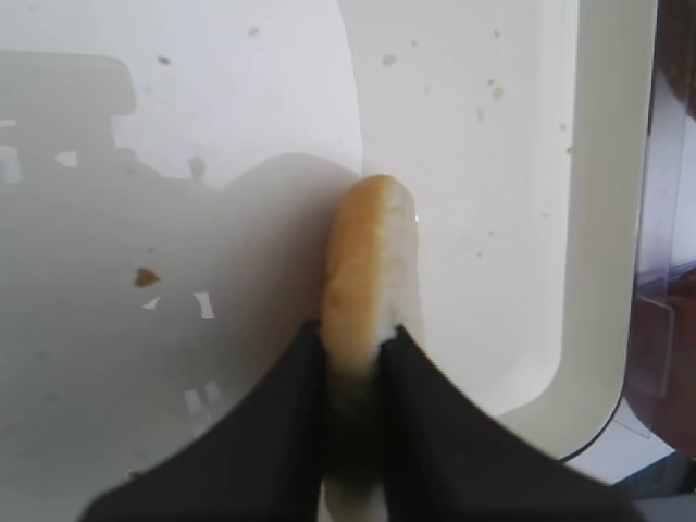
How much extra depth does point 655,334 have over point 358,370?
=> approximately 10.9 centimetres
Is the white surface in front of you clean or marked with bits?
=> It is marked with scattered brownish specks and bits.
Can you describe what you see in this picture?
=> My dark gripper is at a long, golden-tan, bread-like item over a white tray-like surface with brown specks, with some reddish-brown items at the right edge.
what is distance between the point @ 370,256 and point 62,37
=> approximately 8.6 centimetres
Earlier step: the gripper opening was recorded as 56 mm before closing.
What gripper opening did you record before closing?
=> 56 mm
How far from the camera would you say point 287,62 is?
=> approximately 14.6 centimetres
